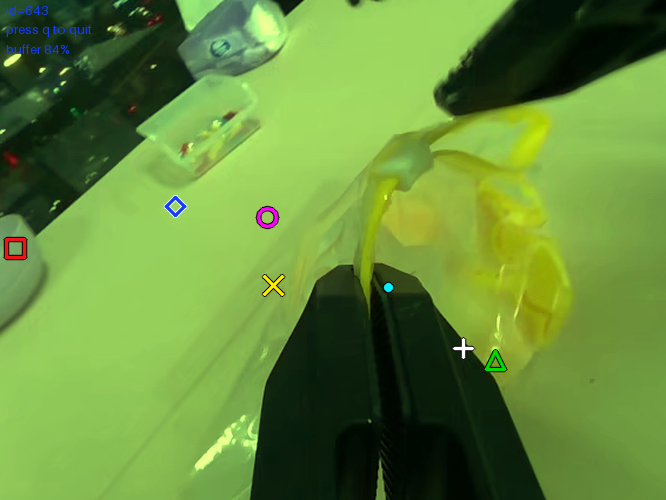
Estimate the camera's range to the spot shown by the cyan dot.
About 3.2 inches.
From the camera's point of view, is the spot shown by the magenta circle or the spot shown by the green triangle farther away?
The spot shown by the magenta circle.
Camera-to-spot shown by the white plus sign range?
About 2.8 inches.
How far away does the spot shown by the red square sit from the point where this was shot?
About 15.2 inches.
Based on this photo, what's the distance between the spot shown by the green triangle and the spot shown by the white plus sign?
About 4.0 inches.
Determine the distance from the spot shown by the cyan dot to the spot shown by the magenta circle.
About 9.9 inches.
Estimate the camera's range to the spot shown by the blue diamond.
About 16.1 inches.
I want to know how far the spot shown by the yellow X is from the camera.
About 10.6 inches.
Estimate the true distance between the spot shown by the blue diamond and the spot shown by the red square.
About 5.5 inches.
